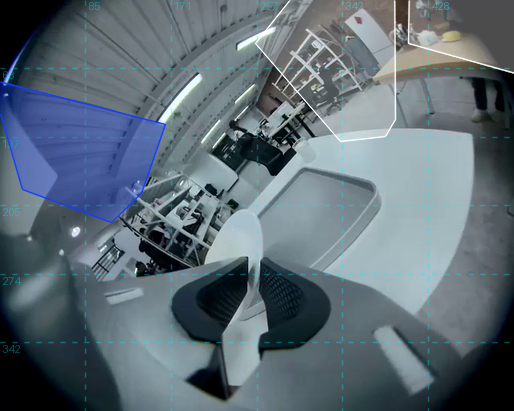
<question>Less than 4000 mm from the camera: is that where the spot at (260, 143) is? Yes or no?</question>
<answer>yes</answer>
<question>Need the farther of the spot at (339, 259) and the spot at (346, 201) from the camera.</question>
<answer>spot at (346, 201)</answer>
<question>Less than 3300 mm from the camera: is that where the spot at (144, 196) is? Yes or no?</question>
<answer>yes</answer>
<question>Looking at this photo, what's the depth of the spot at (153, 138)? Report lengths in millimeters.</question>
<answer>1941</answer>
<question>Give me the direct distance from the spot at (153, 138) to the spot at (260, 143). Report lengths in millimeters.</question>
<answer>2364</answer>
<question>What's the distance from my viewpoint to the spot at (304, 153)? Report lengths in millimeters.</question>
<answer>353</answer>
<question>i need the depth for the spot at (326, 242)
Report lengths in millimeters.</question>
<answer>150</answer>
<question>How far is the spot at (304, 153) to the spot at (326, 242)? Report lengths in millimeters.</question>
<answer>297</answer>
